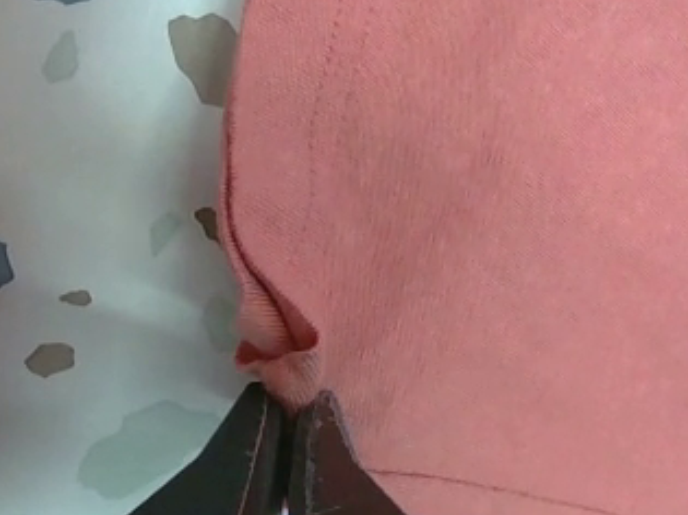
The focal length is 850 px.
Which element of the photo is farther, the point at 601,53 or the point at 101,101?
the point at 601,53

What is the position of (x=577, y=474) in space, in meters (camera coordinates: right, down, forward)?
(0.053, 0.049, 0.192)

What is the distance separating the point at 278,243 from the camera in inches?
6.12

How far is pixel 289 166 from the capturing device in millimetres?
153

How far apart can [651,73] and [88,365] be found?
123mm

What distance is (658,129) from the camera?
0.174 m

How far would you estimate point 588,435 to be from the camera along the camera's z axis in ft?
0.618

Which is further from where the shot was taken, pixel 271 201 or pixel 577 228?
pixel 577 228

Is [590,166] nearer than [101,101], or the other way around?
[101,101]

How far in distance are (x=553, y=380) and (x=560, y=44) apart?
2.73 inches

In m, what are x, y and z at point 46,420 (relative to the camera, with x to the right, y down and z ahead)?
(-0.054, 0.030, 0.155)

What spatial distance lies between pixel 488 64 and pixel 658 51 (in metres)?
0.037

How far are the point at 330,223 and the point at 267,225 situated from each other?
12 millimetres

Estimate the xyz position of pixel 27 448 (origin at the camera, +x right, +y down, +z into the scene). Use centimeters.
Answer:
(-5.8, 3.5, 15.5)

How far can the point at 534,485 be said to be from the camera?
0.621ft

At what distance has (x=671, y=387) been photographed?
19.2 centimetres

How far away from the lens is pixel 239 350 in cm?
16.1

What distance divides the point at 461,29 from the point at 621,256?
0.197 feet

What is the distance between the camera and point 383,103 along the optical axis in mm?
155

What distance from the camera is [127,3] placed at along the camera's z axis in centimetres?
13.9

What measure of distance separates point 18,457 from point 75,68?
0.071 metres
